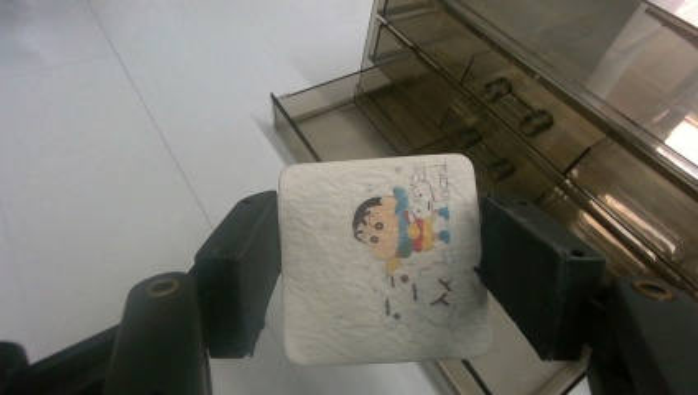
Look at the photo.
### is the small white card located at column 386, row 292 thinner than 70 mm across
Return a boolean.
true

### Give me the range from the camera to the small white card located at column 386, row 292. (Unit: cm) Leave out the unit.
8.5

